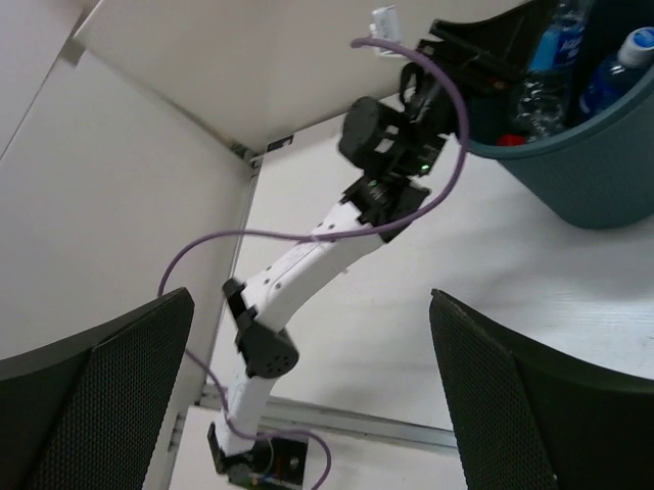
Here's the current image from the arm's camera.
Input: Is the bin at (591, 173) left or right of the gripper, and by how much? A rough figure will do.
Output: Right: 11 inches.
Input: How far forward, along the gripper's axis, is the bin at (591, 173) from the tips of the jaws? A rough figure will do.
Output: ~10 inches.
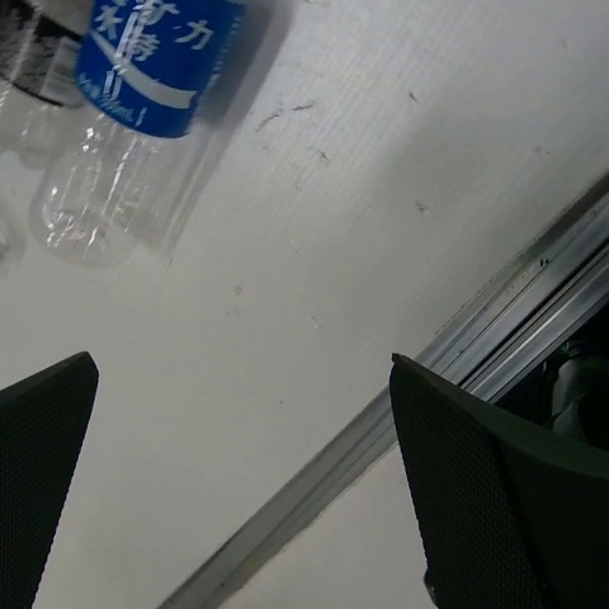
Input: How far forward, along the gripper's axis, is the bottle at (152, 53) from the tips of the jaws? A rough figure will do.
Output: ~5 inches.
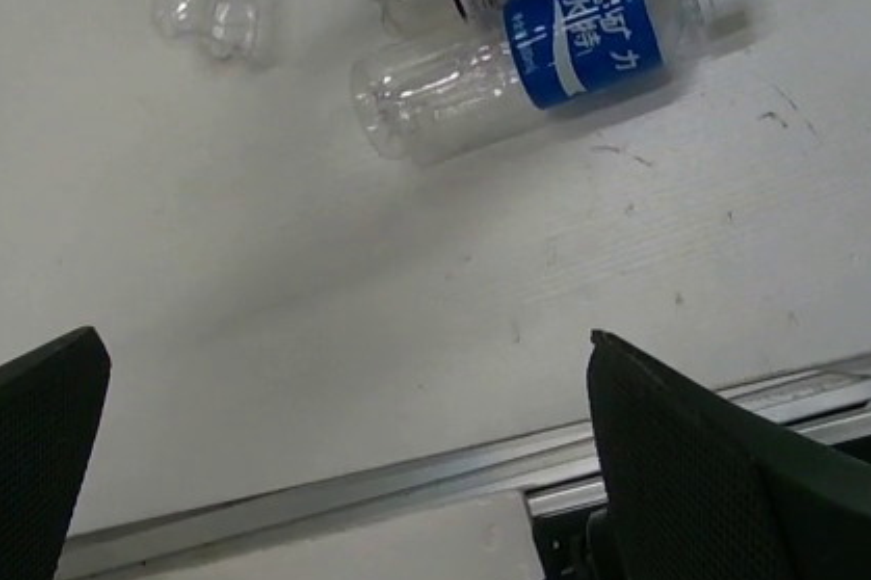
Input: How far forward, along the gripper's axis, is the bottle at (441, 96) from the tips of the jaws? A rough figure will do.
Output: ~12 inches.
